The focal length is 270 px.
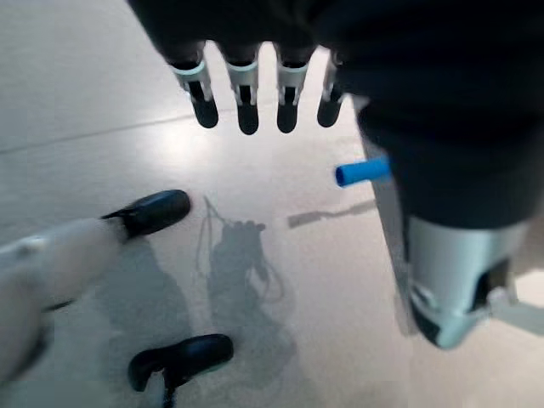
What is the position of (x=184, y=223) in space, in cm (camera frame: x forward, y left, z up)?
(54.6, 19.0, -1.4)

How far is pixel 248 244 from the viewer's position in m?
0.58

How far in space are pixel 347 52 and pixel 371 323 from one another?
0.71m

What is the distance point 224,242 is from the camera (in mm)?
567

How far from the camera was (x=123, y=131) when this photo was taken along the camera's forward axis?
516 mm

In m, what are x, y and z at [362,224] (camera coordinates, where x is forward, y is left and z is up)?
(0.658, -0.213, -0.019)

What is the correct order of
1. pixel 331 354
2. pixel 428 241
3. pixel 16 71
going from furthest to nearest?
pixel 331 354
pixel 16 71
pixel 428 241

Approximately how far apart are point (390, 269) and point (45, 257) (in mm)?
673

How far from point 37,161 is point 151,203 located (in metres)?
0.21

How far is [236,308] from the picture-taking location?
575 mm

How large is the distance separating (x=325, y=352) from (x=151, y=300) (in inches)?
16.08

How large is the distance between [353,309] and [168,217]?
18.80 inches

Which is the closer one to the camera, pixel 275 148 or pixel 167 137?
pixel 167 137

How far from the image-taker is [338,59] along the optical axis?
0.07 metres

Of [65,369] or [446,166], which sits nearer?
[446,166]

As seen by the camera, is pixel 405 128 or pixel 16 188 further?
pixel 16 188

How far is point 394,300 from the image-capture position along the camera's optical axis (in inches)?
26.90

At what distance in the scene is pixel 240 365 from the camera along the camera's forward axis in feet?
1.90

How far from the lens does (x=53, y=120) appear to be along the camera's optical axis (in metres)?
0.49

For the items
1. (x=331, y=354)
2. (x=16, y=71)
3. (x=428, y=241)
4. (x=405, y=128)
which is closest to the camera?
(x=405, y=128)

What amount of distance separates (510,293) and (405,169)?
2.058 feet

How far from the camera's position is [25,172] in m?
0.48

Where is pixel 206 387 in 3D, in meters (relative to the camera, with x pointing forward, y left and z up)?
(0.559, 0.146, -0.359)
